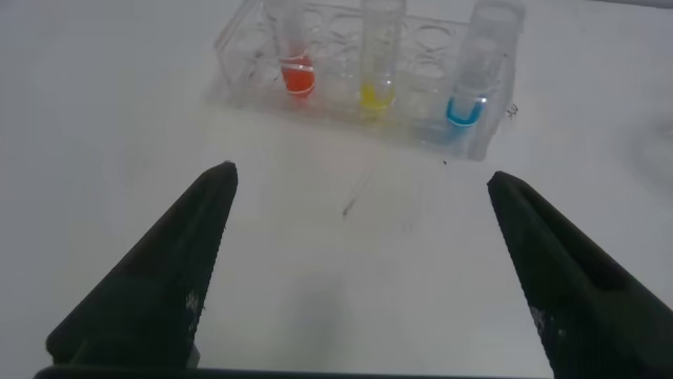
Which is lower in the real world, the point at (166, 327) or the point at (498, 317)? the point at (498, 317)
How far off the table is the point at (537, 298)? around 6.3 inches
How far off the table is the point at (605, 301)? around 7.1 inches
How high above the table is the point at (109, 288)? around 7.4 inches
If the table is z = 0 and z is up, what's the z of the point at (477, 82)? around 2.8 inches
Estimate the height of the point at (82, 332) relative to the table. around 7.6 inches
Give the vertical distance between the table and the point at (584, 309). around 7.0 inches
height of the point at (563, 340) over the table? around 6.5 inches
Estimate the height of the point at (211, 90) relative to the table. around 0.0 inches
